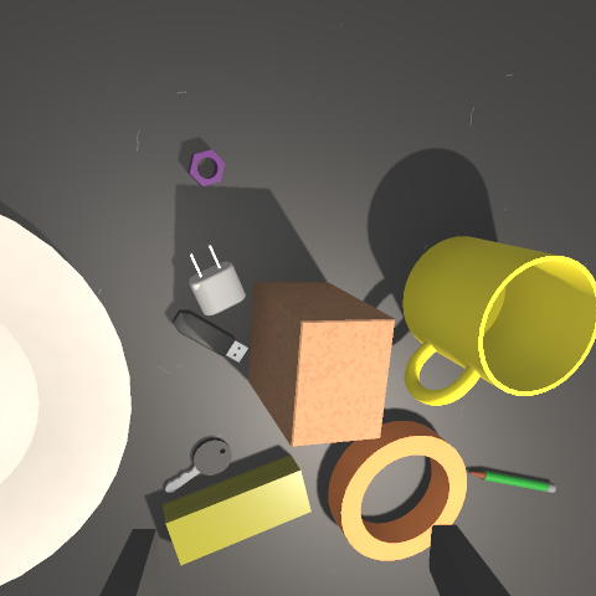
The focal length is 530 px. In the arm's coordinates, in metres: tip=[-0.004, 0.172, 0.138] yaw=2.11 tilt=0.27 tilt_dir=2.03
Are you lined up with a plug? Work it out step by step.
Plug: pixel (209, 334)
Where the gripper would land: (183, 323)
Gap right in the image ≈ 0.016 m
Gap up in the image ≈ -0.010 m
Image right, in the arm's axes = (cos(yaw), sin(yaw)) = (cos(2.11), sin(2.11)) = (-0.513, 0.858)
Image up, in the arm's axes = (-sin(yaw), cos(yaw)) = (-0.858, -0.513)
Move = gap right · image right + gap up · image up = 0.016 · (-0.513, 0.858) + (-0.010) · (-0.858, -0.513) = (0.000, 0.019) m
Target = tip + move = (-0.004, 0.172) + (0.000, 0.019) = (-0.004, 0.191) m
Length of the move = √(0.000² + 0.019²) = 0.019 m
Lined up (within 0.02 m)? 0.019 < 0.02, so yes
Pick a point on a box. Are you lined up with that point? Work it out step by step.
Box: pixel (319, 361)
Where the gripper would land: (183, 323)
Gap right in the image ≈ 0.060 m
Gap up in the image ≈ -0.002 m
Image right, in the arm's axes = (cos(yaw), sin(yaw)) = (cos(2.11), sin(2.11)) = (-0.513, 0.858)
Image up, in the arm's axes = (-sin(yaw), cos(yaw)) = (-0.858, -0.513)
Move = gap right · image right + gap up · image up = 0.060 · (-0.513, 0.858) + (-0.002) · (-0.858, -0.513) = (-0.029, 0.053) m
Target = tip + move = (-0.004, 0.172) + (-0.029, 0.053) = (-0.033, 0.225) m
Length of the move = √((-0.029)² + 0.053²) = 0.060 m
Lined up (within 0.02 m)? 0.060 ≥ 0.02, so no
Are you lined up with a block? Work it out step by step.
Block: pixel (236, 509)
Where the gripper would land: (183, 323)
Gap right in the image ≈ 0.030 m
Gap up in the image ≈ -0.135 m
Image right, in the arm's axes = (cos(yaw), sin(yaw)) = (cos(2.11), sin(2.11)) = (-0.513, 0.858)
Image up, in the arm's axes = (-sin(yaw), cos(yaw)) = (-0.858, -0.513)
Move = gap right · image right + gap up · image up = 0.030 · (-0.513, 0.858) + (-0.135) · (-0.858, -0.513) = (0.100, 0.095) m
Target = tip + move = (-0.004, 0.172) + (0.100, 0.095) = (0.096, 0.267) m
Length of the move = √(0.100² + 0.095²) = 0.138 m
Lined up (within 0.02 m)? 0.138 ≥ 0.02, so no
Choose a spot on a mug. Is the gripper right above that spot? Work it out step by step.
Mug: pixel (518, 324)
Where the gripper would land: (183, 323)
Gap right in the image ≈ 0.243 m
Gap up in the image ≈ -0.018 m
Image right, in the arm's axes = (cos(yaw), sin(yaw)) = (cos(2.11), sin(2.11)) = (-0.513, 0.858)
Image up, in the arm's axes = (-sin(yaw), cos(yaw)) = (-0.858, -0.513)
Move = gap right · image right + gap up · image up = 0.243 · (-0.513, 0.858) + (-0.018) · (-0.858, -0.513) = (-0.109, 0.218) m
Target = tip + move = (-0.004, 0.172) + (-0.109, 0.218) = (-0.113, 0.390) m
Length of the move = √((-0.109)² + 0.218²) = 0.244 m
Lined up (within 0.02 m)? 0.244 ≥ 0.02, so no
